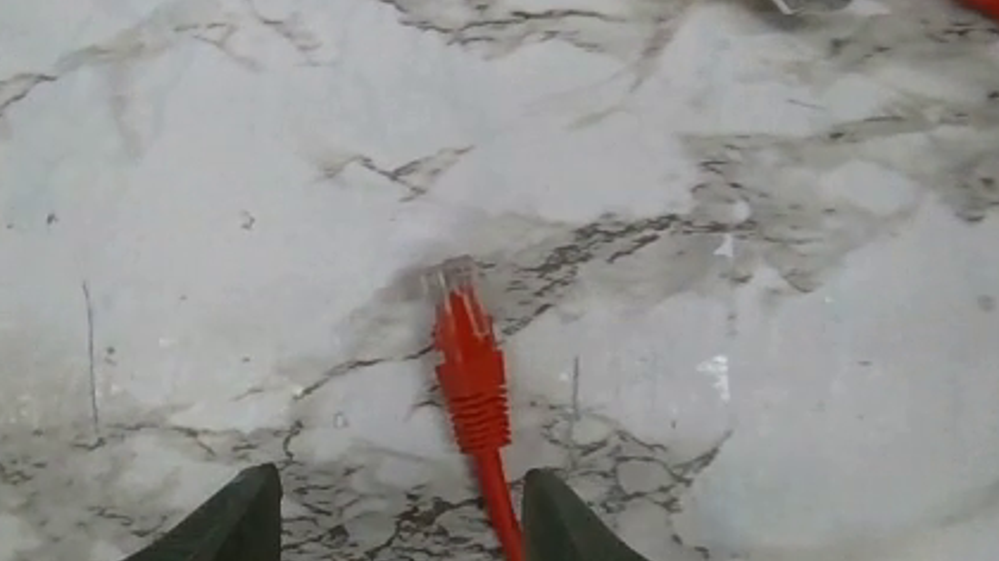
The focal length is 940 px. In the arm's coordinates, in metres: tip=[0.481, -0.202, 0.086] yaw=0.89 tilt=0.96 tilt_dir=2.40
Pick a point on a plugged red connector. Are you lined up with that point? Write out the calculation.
Plugged red connector: pixel (469, 372)
Spot straight below the gripper: (389, 477)
Gap right in the picture ≈ 0.017 m
Gap up in the picture ≈ 0.024 m
Picture right, in the arm's axes = (cos(yaw), sin(yaw)) = (cos(0.89), sin(0.89)) = (0.629, 0.777)
Picture up, in the arm's axes = (-sin(yaw), cos(yaw)) = (-0.777, 0.629)
Move = gap right * picture right + gap up * picture up = 0.017 * (0.629, 0.777) + 0.024 * (-0.777, 0.629) = (-0.008, 0.028) m
Target = tip + move = (0.481, -0.202) + (-0.008, 0.028) = (0.473, -0.174) m
Distance to move = sqrt((-0.008)^2 + 0.028^2) = 0.029 m
Lined up (within 0.02 m)? 0.029 >= 0.02, so no
